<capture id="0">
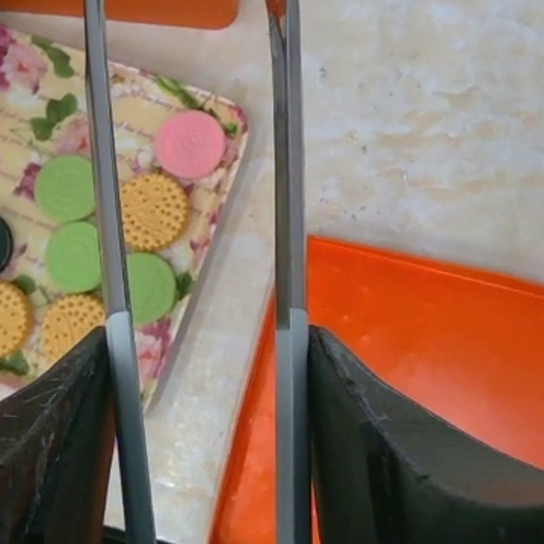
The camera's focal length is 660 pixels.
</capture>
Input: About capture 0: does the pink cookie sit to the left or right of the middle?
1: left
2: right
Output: 1
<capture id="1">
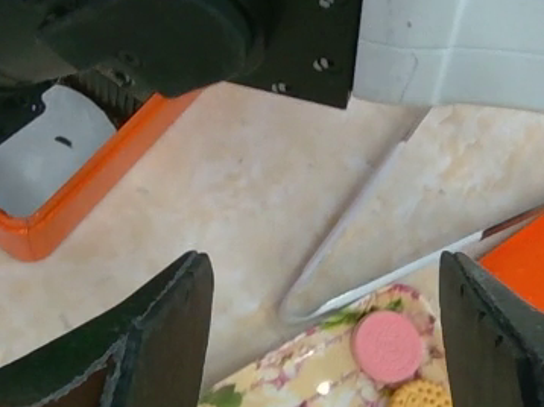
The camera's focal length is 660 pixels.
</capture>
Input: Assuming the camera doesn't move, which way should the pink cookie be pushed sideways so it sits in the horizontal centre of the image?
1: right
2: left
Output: 2
